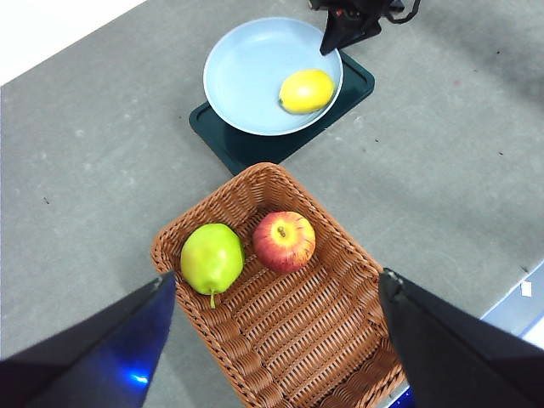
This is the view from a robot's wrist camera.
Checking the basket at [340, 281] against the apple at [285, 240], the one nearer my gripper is the apple.
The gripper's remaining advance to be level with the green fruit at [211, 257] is 271 millimetres.
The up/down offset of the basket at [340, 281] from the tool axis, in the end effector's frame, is 183 millimetres down.
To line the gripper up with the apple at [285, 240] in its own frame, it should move 8 millimetres right and 120 millimetres down.
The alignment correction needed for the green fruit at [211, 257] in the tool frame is 76 millimetres left and 136 millimetres down.
